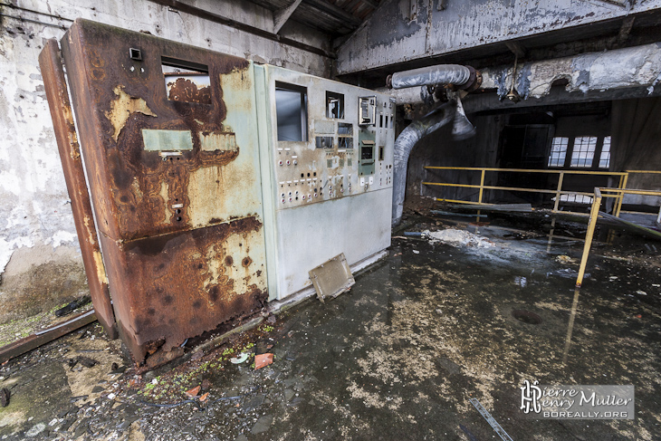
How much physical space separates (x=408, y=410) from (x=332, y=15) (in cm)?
520

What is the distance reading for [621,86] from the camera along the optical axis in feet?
11.7

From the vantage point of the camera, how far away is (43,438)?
1565 millimetres

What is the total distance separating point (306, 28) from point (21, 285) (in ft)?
16.4

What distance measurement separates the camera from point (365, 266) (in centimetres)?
371

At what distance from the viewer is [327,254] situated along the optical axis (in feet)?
10.3

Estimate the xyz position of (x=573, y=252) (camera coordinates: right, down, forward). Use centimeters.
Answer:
(358, 47, 412)

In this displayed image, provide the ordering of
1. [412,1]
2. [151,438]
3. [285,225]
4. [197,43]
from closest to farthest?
[151,438] < [285,225] < [197,43] < [412,1]

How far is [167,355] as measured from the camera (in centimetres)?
207

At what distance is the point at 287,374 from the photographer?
6.57 feet

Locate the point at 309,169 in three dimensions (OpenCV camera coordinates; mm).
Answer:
(-208, -496, 2738)

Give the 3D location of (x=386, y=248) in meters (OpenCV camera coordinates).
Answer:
(0.86, 0.43, 4.30)

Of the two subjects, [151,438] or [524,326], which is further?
[524,326]

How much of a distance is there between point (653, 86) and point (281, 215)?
480 cm

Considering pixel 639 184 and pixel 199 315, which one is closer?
pixel 199 315

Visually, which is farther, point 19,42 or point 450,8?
point 450,8

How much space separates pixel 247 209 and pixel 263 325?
1062 millimetres

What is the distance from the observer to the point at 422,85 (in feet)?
14.0

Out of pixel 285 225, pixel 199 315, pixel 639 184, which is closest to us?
pixel 199 315

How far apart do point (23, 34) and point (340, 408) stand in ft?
12.9

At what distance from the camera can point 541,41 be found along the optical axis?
3.82 meters

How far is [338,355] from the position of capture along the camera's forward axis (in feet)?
7.16

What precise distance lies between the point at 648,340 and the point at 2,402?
15.6ft
